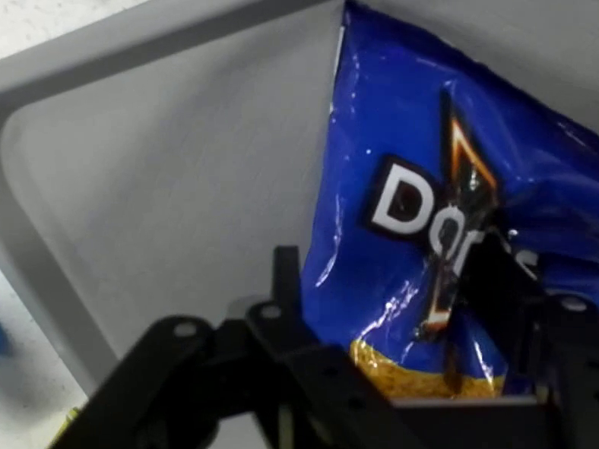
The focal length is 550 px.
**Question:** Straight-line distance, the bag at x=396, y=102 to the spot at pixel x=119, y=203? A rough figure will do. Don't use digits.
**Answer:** one hundred fifty-one millimetres

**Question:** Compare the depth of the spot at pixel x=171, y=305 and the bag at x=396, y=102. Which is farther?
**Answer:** the spot at pixel x=171, y=305

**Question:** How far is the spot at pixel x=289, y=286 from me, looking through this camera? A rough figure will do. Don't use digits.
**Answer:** one hundred thirty-five millimetres

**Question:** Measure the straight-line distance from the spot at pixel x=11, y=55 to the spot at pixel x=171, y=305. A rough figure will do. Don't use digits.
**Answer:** one hundred thirty-four millimetres

